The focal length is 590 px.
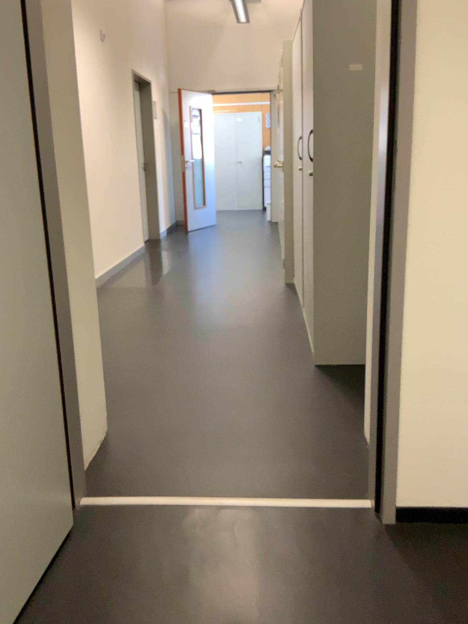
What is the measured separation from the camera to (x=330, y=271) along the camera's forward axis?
2.88 meters

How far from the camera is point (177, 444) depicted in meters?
2.20

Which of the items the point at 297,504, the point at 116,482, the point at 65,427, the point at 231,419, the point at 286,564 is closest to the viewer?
the point at 286,564

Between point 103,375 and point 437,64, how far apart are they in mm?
2119

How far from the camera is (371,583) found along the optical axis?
1.47m

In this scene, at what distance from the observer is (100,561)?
5.17 feet

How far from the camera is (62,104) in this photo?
1.81m

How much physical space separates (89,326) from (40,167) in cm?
69

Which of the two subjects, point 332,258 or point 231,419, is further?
point 332,258

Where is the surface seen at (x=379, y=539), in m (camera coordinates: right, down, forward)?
(0.40, 0.62, 1.64)

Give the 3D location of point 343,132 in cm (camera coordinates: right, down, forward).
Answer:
(51, -83, 269)

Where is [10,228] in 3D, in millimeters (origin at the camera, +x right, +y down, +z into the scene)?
(-507, -190, 1318)

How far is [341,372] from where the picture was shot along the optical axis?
9.53 ft

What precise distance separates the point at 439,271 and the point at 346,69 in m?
1.46

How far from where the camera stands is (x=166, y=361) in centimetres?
312

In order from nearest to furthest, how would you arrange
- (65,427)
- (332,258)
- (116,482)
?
(65,427)
(116,482)
(332,258)

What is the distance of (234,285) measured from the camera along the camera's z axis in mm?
4801

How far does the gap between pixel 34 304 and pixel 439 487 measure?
1224 mm

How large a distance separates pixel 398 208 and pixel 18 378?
40.1 inches

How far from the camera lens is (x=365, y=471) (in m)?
1.94

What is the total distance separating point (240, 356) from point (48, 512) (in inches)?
67.8

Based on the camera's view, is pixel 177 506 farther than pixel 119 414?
No

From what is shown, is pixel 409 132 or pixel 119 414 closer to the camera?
pixel 409 132
